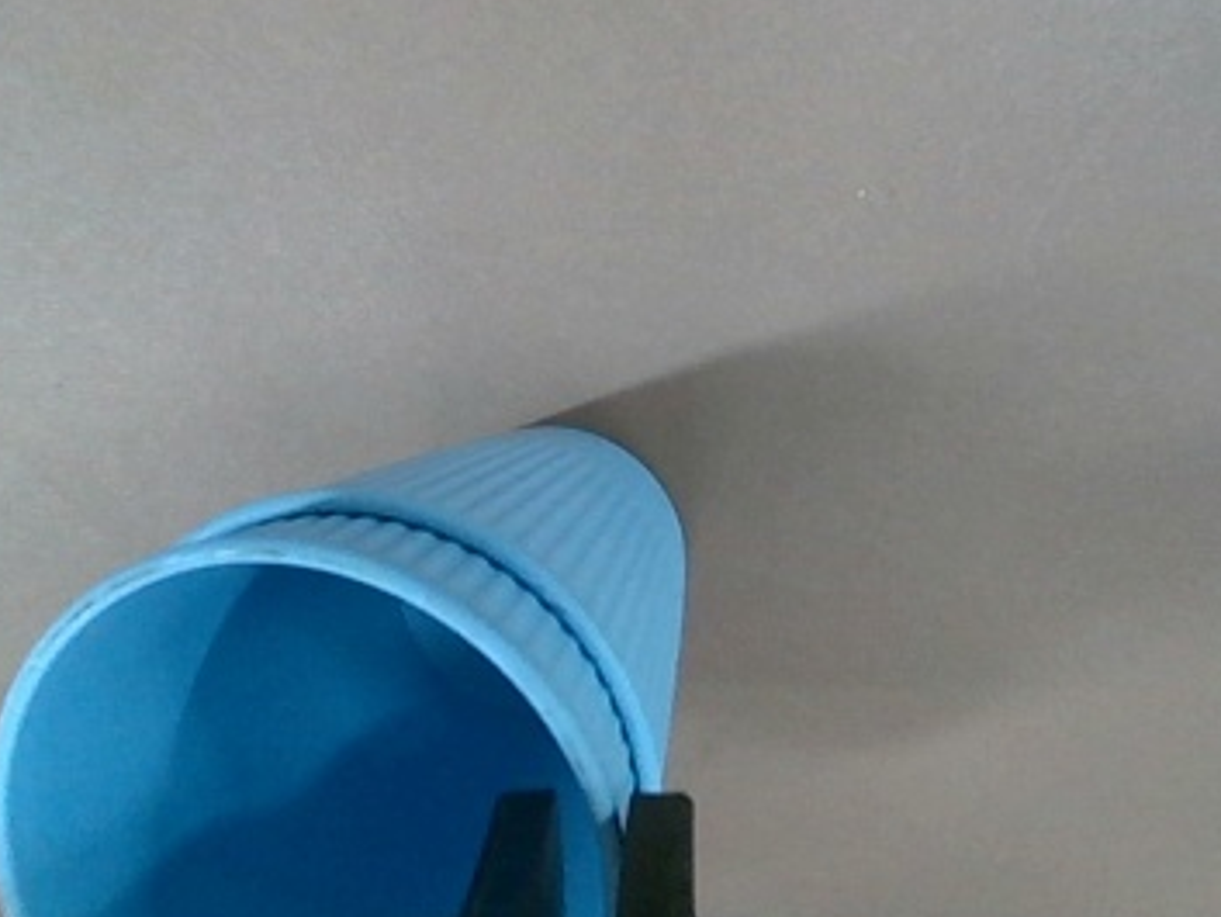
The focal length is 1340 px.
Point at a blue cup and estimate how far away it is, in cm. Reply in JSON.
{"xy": [340, 721], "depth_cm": 22.5}
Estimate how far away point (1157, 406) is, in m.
0.258
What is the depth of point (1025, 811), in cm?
27.7
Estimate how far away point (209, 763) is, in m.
0.195
